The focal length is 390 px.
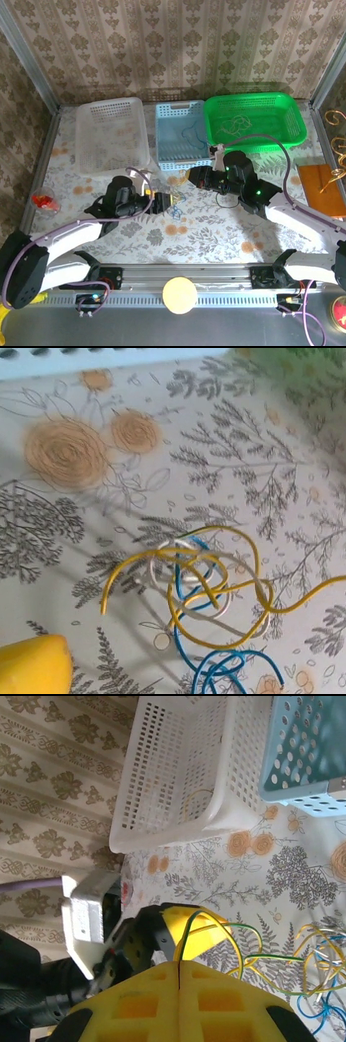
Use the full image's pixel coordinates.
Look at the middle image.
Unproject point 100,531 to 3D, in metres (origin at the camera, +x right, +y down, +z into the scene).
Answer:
(-0.035, 0.005, 0.194)

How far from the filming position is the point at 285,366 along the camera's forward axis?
32.1cm

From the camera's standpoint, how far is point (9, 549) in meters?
0.174

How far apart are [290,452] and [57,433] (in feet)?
0.541

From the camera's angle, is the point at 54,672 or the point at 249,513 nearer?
the point at 54,672

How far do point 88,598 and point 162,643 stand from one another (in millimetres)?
41

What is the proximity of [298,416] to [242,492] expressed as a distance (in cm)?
10.5

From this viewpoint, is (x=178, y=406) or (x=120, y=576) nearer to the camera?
(x=120, y=576)

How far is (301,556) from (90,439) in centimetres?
14.8

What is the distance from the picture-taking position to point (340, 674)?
0.224 meters

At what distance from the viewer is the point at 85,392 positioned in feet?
0.723

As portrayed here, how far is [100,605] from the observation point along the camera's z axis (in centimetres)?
18.1

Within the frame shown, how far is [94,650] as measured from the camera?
0.567 ft

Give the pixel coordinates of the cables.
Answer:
[206, 599]

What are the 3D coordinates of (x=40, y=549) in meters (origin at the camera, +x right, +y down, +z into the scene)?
(-0.058, 0.012, 0.179)

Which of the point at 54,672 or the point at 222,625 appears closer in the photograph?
the point at 54,672

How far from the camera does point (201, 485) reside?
0.232 metres

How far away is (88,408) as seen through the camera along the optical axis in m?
0.217
